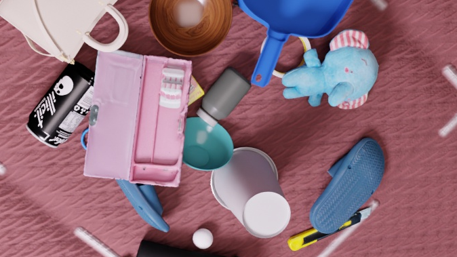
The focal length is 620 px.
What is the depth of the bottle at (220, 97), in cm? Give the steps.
Opposite edges: (241, 74), (203, 120)
Real size across the view ≈ 11.1 cm
Apparent size = √((241 - 203)² + (120 - 74)²) = 60 px
Depth = focal length × real size / apparent size = 620 × 11.1 / 60 = 114.7 cm
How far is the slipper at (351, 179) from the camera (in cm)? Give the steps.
Opposite edges: (382, 149), (310, 222)
Real size across the view ≈ 20.4 cm
Apparent size = √((382 - 310)² + (222 - 149)²) = 103 px
Depth = focal length × real size / apparent size = 620 × 20.4 / 103 = 122.8 cm
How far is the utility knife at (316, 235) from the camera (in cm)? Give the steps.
Opposite edges: (287, 245), (371, 210)
Real size across the view ≈ 18.8 cm
Apparent size = √((371 - 287)² + (245 - 210)²) = 91 px
Depth = focal length × real size / apparent size = 620 × 18.8 / 91 = 128.1 cm
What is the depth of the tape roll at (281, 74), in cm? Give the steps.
Opposite edges: (259, 49), (310, 49)
Real size across the view ≈ 9.6 cm
Apparent size = 310 - 259 = 51 px
Depth = focal length × real size / apparent size = 620 × 9.6 / 51 = 116.7 cm
